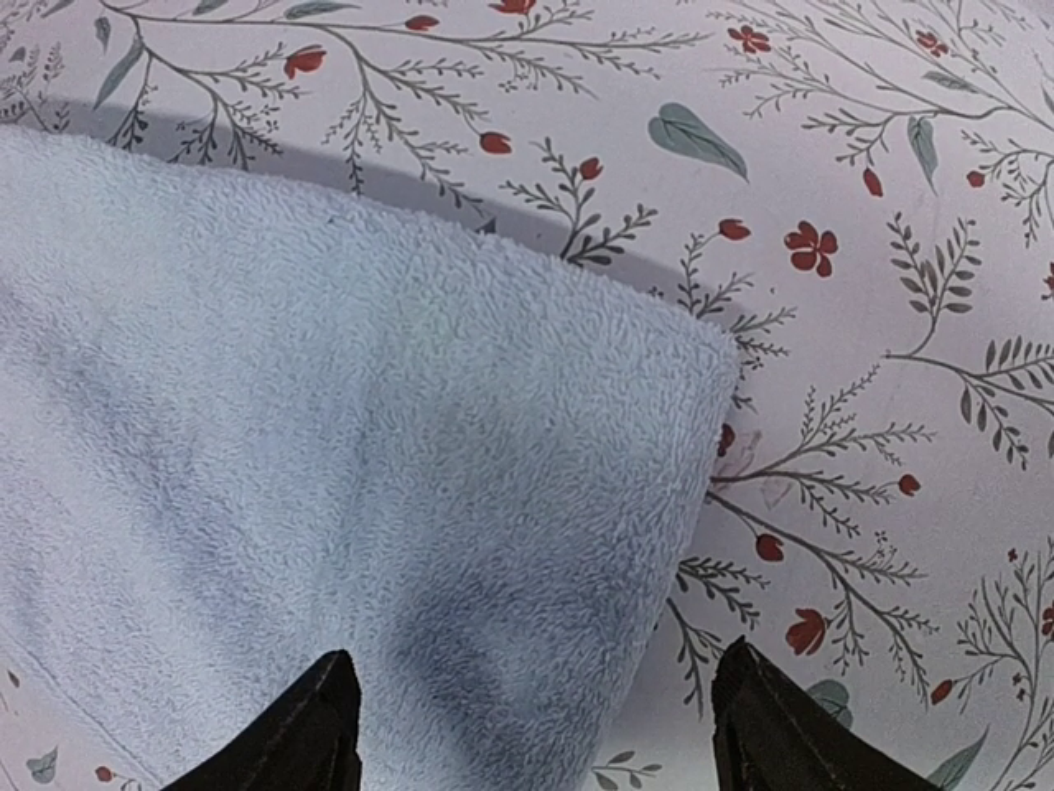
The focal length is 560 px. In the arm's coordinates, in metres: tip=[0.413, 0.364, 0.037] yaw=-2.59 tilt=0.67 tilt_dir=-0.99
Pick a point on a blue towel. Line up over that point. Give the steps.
Blue towel: pixel (313, 421)
Where the gripper would land: (538, 665)
Offset right in the picture ≈ -0.048 m
Offset up in the picture ≈ 0.051 m
Picture right, in the arm's axes = (cos(yaw), sin(yaw)) = (cos(-2.59), sin(-2.59)) = (-0.852, -0.524)
Picture up, in the arm's axes = (-sin(yaw), cos(yaw)) = (0.524, -0.852)
Move = offset right × picture right + offset up × picture up = -0.048 × (-0.852, -0.524) + 0.051 × (0.524, -0.852) = (0.068, -0.018) m
New position = tip + move = (0.413, 0.364) + (0.068, -0.018) = (0.481, 0.346) m
Distance to move = √(0.068² + (-0.018)²) = 0.070 m
Lined up already (within 0.02 m)? 0.070 ≥ 0.02, so no
